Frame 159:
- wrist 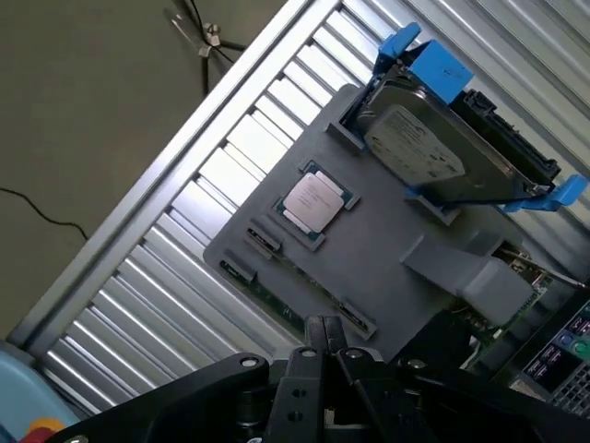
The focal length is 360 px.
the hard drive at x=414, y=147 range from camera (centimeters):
23.8
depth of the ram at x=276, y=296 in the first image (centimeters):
33.4
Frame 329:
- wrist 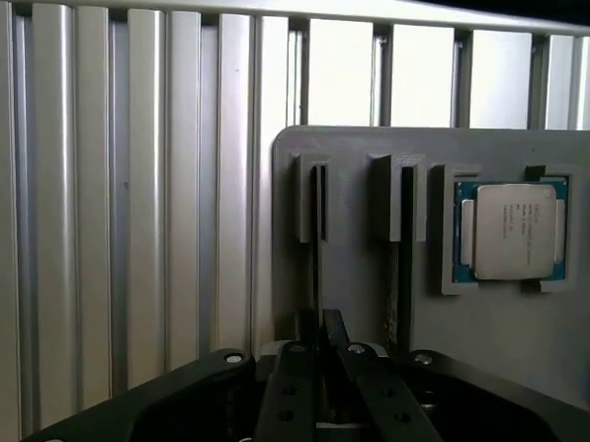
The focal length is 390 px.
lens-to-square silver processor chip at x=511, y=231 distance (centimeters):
17.1
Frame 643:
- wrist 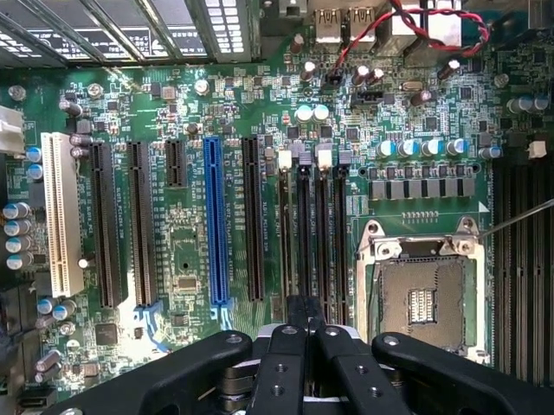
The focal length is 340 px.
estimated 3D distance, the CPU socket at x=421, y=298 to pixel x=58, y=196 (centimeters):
20.9
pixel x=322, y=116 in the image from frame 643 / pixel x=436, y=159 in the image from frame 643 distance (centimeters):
7.2
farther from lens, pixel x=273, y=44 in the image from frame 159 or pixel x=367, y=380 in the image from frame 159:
pixel x=273, y=44 in the image from frame 159
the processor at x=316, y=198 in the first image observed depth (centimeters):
31.3
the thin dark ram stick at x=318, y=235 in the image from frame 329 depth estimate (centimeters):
15.2
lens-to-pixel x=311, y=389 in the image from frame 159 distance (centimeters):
8.7
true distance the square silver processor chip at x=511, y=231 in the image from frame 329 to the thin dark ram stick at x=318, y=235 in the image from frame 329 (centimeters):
8.7
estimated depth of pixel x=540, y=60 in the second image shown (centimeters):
19.5
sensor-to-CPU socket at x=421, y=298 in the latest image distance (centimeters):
19.9
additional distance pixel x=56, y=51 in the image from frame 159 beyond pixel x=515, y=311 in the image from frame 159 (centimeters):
96.4
